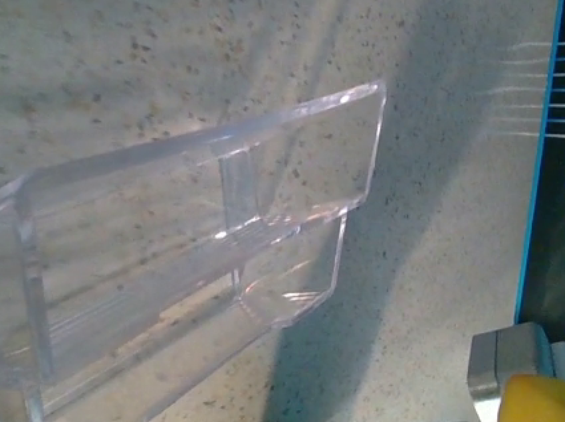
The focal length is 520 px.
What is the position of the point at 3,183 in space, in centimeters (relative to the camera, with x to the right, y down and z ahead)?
(-6.8, -0.7, 12.0)

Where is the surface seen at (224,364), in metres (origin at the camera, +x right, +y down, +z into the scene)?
(-0.023, 0.060, 0.201)

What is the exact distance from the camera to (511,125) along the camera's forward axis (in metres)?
0.502

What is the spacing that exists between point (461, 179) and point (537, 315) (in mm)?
389

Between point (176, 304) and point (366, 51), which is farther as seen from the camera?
point (366, 51)

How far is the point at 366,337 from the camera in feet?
1.007

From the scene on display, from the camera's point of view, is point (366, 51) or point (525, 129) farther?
point (525, 129)

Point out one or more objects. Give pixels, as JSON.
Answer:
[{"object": "clear plastic stand", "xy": [141, 279]}]

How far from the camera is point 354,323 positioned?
29.0 cm

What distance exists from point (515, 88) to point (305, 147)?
0.348 metres

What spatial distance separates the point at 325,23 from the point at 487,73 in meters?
0.245

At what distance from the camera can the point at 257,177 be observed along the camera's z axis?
0.201 meters

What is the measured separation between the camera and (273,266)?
0.218 metres

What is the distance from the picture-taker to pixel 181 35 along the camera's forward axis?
15.9cm

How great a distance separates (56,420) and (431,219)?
28.3 cm

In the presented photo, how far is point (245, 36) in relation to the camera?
18.3 cm

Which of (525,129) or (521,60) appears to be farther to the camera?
(525,129)

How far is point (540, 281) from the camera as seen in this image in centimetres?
69.9
